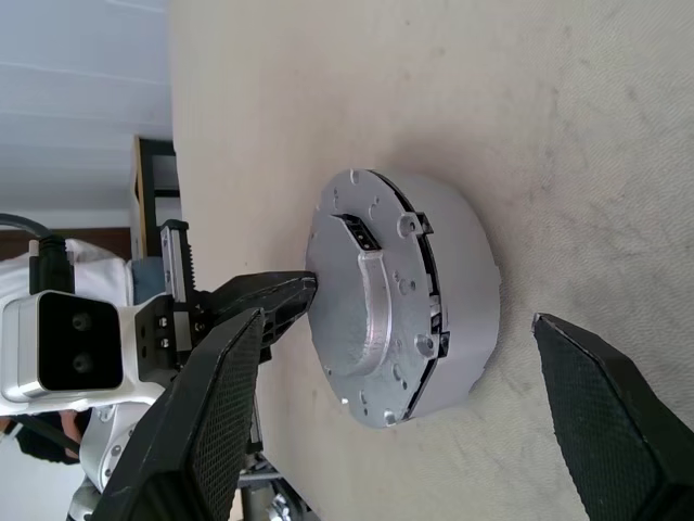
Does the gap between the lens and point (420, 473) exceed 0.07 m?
yes
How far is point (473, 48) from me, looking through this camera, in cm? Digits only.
13.8
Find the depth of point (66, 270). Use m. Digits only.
0.197
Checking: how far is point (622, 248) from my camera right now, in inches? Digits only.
4.1
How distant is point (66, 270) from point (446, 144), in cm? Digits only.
17.8
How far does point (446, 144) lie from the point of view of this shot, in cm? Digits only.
15.1
